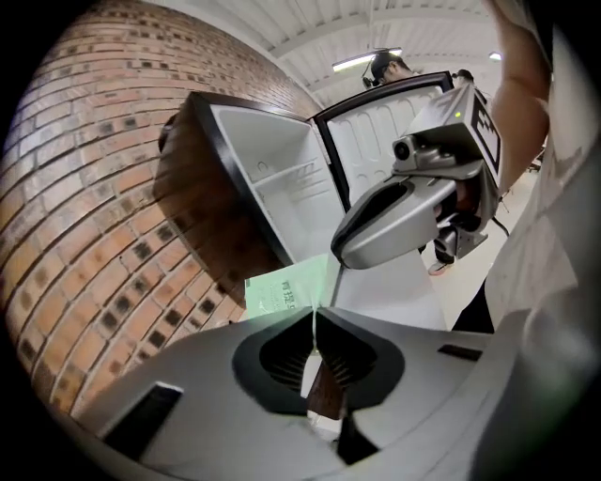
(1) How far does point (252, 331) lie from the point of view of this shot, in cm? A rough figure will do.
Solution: Its depth is about 6 cm.
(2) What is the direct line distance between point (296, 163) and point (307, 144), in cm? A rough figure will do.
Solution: roughly 8 cm
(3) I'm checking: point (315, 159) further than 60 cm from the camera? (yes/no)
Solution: No
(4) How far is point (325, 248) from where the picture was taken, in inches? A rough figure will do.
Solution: I'd say 22 in.
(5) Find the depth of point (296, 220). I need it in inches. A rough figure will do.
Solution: About 24 in from the camera.
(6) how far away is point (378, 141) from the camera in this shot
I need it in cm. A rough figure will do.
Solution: Roughly 34 cm.
